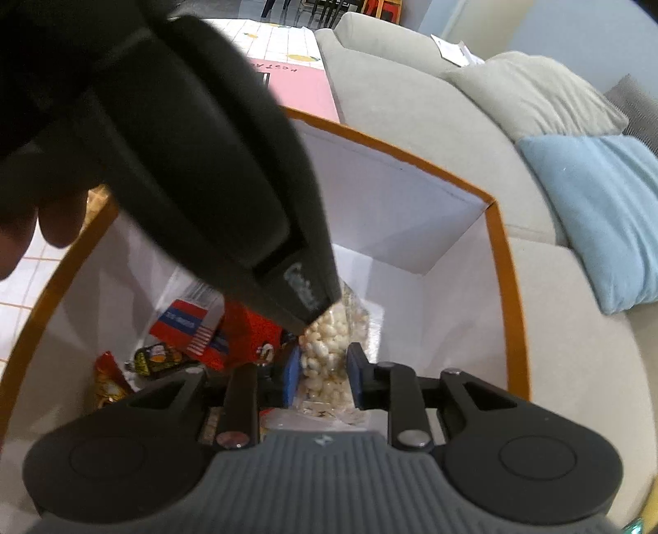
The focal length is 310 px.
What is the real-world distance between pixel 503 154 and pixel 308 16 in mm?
3537

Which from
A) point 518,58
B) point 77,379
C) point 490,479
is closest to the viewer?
point 490,479

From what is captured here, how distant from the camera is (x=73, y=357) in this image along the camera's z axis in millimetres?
107

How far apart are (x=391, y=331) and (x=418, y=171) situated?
0.13 m

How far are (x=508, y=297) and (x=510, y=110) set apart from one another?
0.70 m

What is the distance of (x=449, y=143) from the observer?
1.548 feet

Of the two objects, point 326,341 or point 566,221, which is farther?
point 566,221

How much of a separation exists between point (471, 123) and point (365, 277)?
536mm

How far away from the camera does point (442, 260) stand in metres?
0.25

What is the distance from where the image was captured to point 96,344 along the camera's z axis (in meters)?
0.13

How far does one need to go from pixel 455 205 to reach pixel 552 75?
835mm

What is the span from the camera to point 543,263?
36.5cm

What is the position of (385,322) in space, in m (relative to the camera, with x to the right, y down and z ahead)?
(0.050, 0.037, 0.250)

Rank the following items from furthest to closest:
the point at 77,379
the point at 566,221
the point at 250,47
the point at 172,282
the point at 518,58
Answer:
the point at 518,58
the point at 250,47
the point at 566,221
the point at 172,282
the point at 77,379

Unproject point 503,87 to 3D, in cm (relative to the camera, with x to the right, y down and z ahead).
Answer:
(47.8, -51.0, 60.6)

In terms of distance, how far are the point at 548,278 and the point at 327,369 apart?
384 mm

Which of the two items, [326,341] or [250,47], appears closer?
[326,341]

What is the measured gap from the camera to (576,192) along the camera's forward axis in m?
0.41

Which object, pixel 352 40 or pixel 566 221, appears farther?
pixel 352 40

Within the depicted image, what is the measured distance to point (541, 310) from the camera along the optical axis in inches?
12.13

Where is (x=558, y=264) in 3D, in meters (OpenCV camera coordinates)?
(0.359, -0.019, 0.374)

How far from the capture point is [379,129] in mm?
431

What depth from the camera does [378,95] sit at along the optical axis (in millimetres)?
515
